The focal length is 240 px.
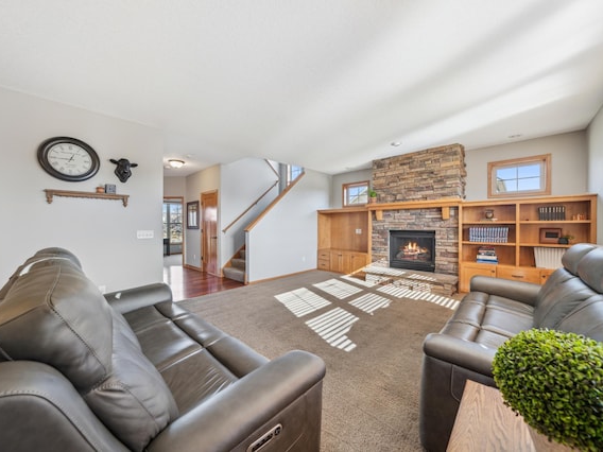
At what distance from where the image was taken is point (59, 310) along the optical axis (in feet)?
2.15

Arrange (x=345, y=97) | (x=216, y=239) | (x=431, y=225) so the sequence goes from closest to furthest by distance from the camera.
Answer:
(x=345, y=97)
(x=431, y=225)
(x=216, y=239)

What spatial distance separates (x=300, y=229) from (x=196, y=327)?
4.41m

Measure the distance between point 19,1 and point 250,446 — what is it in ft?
9.13

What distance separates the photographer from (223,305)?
144 inches

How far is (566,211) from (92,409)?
536 centimetres

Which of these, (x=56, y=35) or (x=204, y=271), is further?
(x=204, y=271)

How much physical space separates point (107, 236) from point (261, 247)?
8.61 ft

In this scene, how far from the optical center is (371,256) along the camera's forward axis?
536 cm

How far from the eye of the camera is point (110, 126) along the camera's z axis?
3.19 metres

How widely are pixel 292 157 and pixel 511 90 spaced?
11.2ft

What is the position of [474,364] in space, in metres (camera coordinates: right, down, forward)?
(0.80, 0.64, 1.11)

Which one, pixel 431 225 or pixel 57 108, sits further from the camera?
pixel 431 225

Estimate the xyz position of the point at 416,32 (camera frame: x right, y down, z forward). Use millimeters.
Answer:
(841, -1408, 1747)

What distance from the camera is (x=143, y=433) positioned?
2.33 feet

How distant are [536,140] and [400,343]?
4.06 metres

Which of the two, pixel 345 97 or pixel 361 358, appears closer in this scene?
pixel 361 358

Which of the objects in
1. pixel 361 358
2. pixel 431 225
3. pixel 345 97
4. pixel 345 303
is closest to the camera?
pixel 361 358

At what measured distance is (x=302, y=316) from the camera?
3.14m

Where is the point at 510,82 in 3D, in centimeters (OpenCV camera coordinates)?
(206, -142, 234)

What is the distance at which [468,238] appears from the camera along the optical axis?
429 centimetres

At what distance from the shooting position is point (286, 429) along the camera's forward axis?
37.1 inches

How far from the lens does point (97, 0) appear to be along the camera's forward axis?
1.56 m
